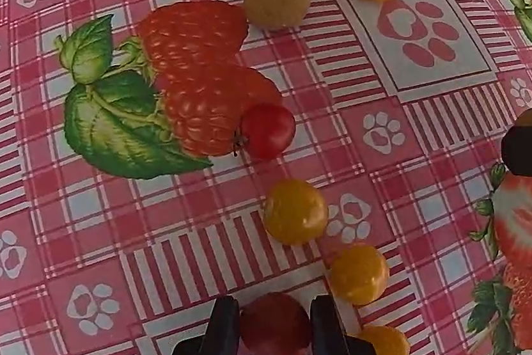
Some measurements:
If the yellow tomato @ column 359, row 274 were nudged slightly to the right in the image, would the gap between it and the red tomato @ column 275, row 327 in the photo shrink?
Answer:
no
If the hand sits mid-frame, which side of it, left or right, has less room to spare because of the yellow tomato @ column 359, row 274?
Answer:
right
